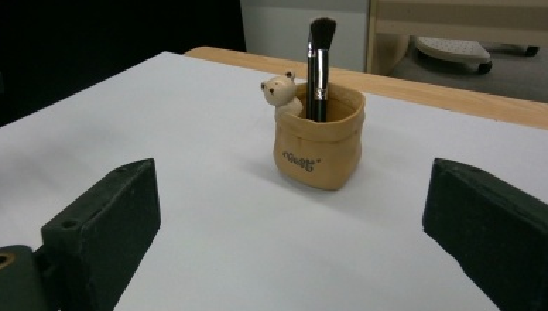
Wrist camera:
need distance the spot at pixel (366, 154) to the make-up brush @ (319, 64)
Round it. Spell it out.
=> Eleven centimetres.
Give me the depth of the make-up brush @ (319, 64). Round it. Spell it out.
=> Twenty-eight centimetres.
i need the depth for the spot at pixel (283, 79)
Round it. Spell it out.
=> Twenty-five centimetres.
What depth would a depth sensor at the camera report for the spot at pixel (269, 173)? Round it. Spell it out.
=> Thirty-two centimetres.
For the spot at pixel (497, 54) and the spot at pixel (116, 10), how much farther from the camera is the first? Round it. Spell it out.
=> Seventy-three centimetres.
